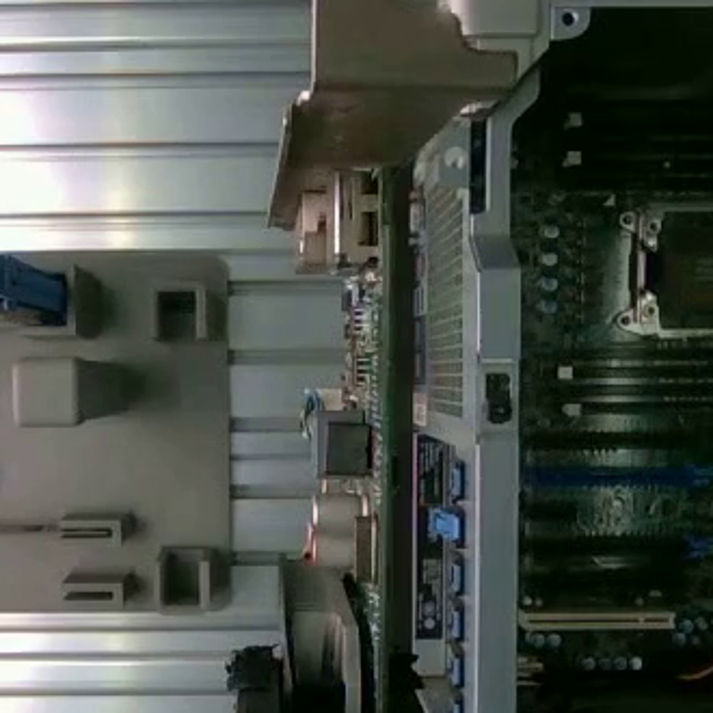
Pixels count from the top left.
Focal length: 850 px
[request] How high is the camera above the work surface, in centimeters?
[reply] The camera is at 50.1 centimeters.
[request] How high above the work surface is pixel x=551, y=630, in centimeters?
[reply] It's 2.0 centimeters up.
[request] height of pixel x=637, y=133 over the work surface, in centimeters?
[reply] It's 1.9 centimeters up.
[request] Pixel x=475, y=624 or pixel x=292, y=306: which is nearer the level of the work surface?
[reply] Pixel x=292, y=306 is lower.
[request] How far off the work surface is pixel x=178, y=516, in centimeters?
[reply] It's 0.0 centimeters up.
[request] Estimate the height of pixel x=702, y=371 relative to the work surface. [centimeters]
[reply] It's 1.5 centimeters up.
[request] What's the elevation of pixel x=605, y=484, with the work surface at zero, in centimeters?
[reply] It's 1.5 centimeters up.
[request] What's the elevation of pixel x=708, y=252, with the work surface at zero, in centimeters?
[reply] It's 1.6 centimeters up.
